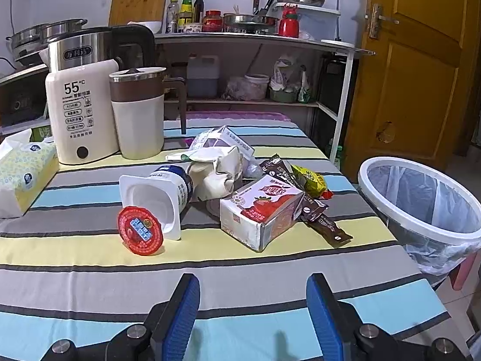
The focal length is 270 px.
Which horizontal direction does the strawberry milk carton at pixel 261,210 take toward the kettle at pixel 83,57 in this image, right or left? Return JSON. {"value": "left"}
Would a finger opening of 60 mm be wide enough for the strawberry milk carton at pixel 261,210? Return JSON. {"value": false}
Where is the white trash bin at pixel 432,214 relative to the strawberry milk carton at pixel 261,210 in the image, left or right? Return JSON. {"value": "right"}
